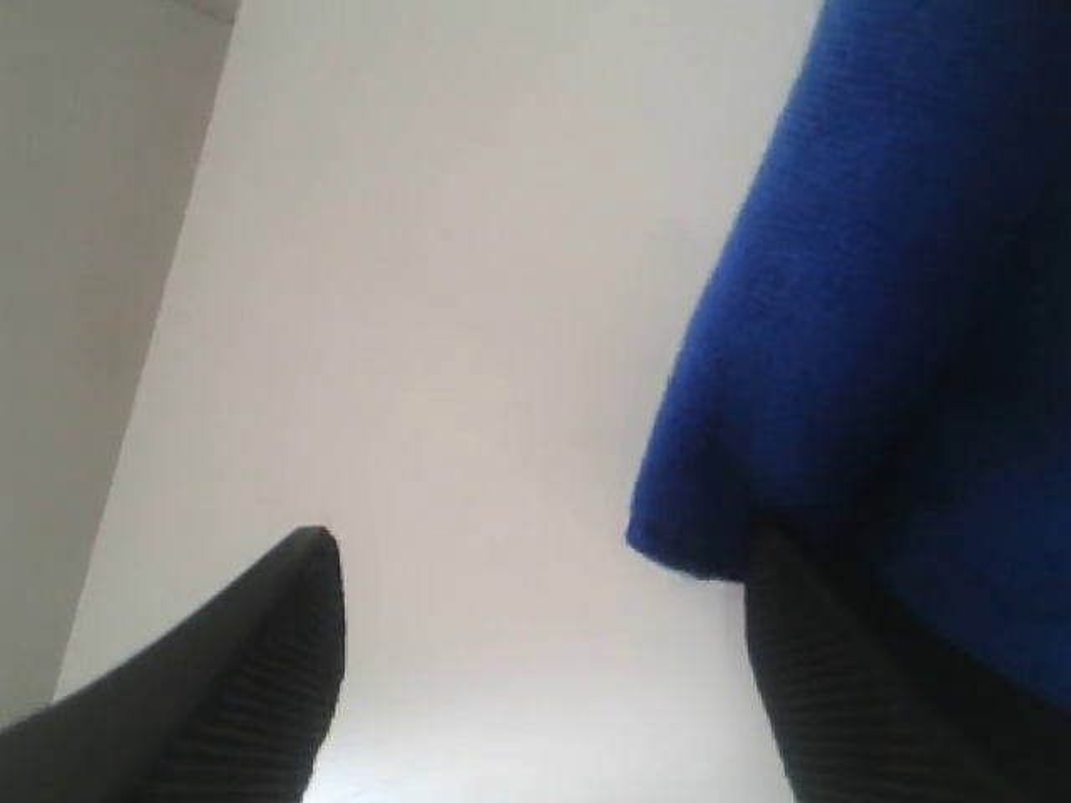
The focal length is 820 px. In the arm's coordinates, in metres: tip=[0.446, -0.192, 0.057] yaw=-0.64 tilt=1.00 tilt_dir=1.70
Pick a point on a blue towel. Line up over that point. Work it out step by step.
Blue towel: pixel (867, 392)
Where the gripper would land: (727, 590)
Error right in the image ≈ 0.041 m
Error up in the image ≈ 0.025 m
Image right, in the arm's axes = (cos(yaw), sin(yaw)) = (cos(-0.64), sin(-0.64)) = (0.802, -0.597)
Image up, in the arm's axes = (-sin(yaw), cos(yaw)) = (0.597, 0.802)
Move = error right × image right + error up × image up = 0.041 × (0.802, -0.597) + 0.025 × (0.597, 0.802) = (0.048, -0.004) m
Target = tip + move = (0.446, -0.192) + (0.048, -0.004) = (0.494, -0.196) m
Distance to move = √(0.048² + (-0.004)²) = 0.048 m
Lined up to begin with (within 0.02 m)? 0.048 ≥ 0.02, so no
